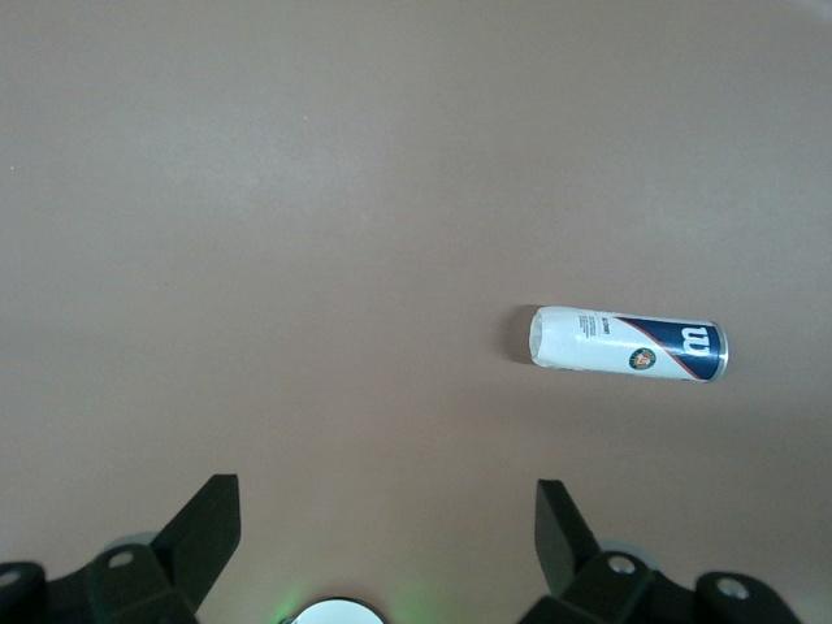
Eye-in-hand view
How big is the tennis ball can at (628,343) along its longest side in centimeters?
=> 22.7
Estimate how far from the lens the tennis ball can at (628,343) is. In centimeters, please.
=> 57.3
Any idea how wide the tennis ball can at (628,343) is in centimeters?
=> 6.8
